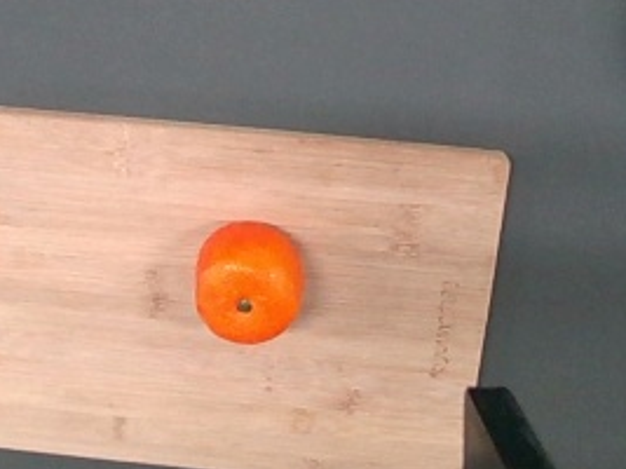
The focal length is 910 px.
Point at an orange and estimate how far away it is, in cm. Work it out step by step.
Position in the image: (249, 273)
Opposite edges: (249, 221), (249, 343)
Size in the image = 343 − 221 = 122 px
True size ≈ 7.2 cm
Distance = focal length × true size ÷ size in the image = 910 × 7.2 ÷ 122 = 53.7 cm
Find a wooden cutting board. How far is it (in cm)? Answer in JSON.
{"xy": [99, 364], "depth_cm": 60.4}
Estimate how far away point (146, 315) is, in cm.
59.3
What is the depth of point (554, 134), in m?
0.563
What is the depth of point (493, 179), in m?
0.558
